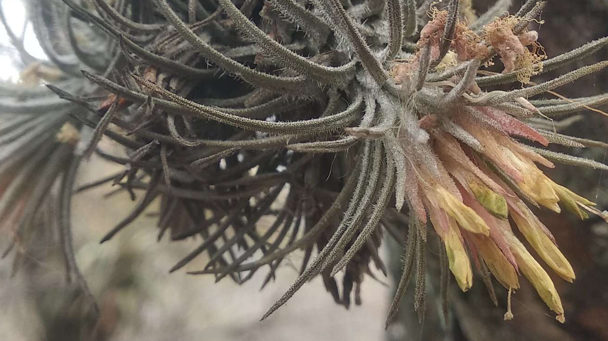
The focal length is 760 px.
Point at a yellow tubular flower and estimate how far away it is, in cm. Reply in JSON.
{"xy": [538, 278], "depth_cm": 13.0}
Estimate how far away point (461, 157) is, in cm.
13.9
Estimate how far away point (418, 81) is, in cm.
13.8
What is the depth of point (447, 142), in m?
0.141
